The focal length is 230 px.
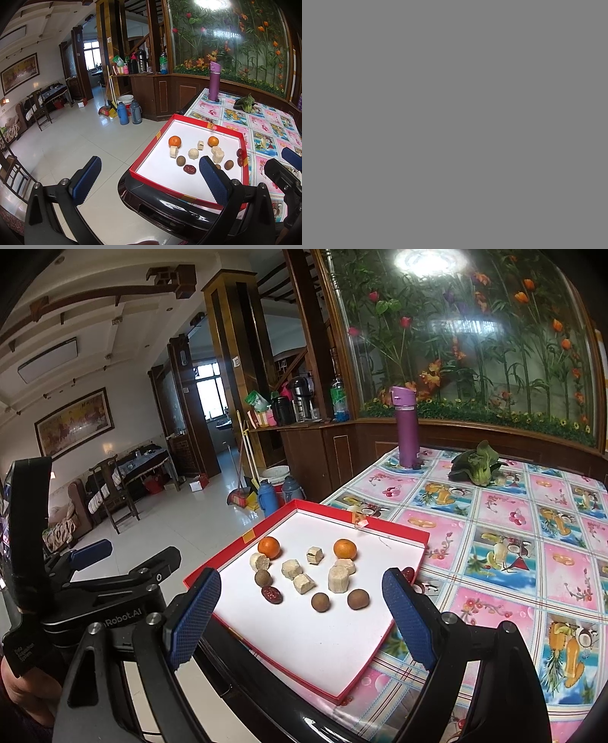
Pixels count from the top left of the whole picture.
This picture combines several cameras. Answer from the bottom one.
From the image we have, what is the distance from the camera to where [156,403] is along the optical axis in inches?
151.95

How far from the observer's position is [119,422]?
340.2cm

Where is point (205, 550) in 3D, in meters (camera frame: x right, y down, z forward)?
(-0.766, 0.356, 1.745)

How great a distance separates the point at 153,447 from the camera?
144.48 inches

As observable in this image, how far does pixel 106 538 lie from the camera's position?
2.34m

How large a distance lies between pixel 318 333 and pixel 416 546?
66.85 inches

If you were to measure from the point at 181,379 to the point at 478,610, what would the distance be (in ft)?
12.82

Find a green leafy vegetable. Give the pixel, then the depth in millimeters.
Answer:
(477, 467), 402 millimeters

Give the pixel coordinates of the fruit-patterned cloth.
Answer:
[513, 553]

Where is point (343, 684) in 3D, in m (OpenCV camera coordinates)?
(0.040, 0.166, 0.168)

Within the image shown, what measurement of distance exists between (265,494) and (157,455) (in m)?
2.42

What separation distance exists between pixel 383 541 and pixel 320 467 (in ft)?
4.56

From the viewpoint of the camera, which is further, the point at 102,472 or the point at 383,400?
the point at 102,472

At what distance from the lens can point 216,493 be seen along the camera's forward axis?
282.7cm

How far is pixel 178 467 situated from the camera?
3.92 m

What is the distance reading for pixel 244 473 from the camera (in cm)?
241.2

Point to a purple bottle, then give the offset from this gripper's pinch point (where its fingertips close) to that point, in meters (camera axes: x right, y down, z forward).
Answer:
(406, 427), offset (0.270, -0.238, 0.408)

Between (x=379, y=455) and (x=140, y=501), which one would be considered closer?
(x=379, y=455)

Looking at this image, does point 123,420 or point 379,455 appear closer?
point 379,455

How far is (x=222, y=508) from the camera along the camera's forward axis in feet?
7.88

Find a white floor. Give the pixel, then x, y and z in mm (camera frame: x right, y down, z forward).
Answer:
[200,518], at (-1058, 130, 2284)
